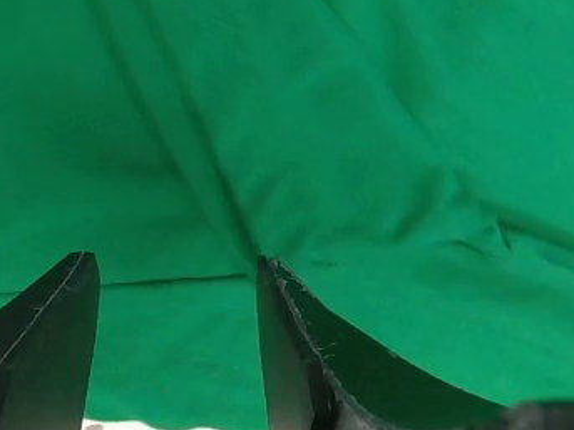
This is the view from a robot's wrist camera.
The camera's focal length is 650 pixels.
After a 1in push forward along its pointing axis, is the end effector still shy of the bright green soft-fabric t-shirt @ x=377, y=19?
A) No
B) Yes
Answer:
B) Yes
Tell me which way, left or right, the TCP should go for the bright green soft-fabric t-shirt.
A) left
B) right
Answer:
B) right
